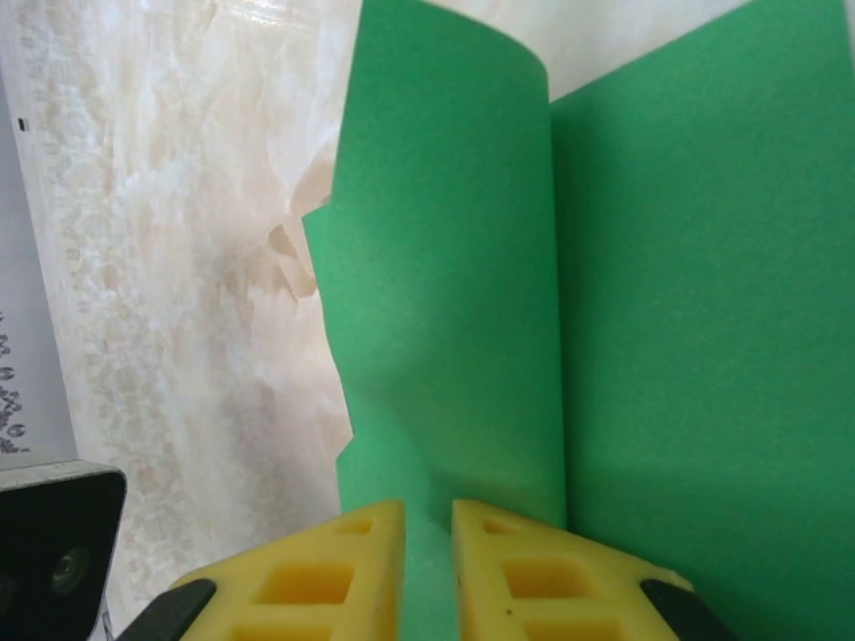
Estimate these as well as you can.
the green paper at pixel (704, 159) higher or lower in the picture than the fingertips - Higher
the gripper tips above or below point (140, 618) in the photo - Above
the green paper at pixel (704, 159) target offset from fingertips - Right 30 mm, up 64 mm and back 8 mm
